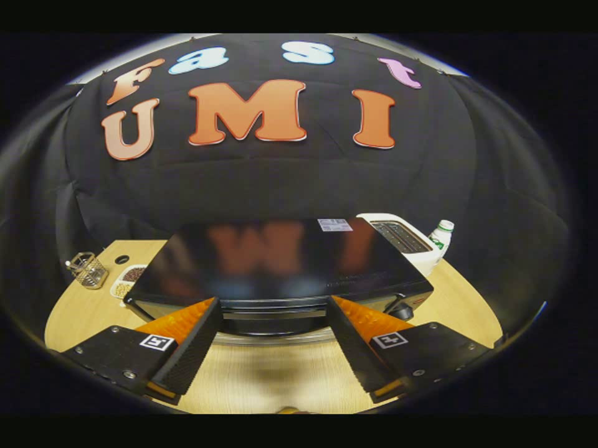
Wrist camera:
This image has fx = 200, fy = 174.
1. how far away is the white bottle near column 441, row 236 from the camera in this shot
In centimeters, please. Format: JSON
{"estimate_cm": 44.4}
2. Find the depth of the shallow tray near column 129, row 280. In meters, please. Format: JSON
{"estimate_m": 0.401}
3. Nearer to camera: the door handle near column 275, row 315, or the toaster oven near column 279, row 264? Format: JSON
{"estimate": "door handle"}
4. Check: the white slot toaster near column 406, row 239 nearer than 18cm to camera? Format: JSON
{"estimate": false}
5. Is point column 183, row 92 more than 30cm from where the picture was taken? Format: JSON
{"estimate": true}
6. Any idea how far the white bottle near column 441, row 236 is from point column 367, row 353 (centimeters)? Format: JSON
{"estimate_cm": 51.0}
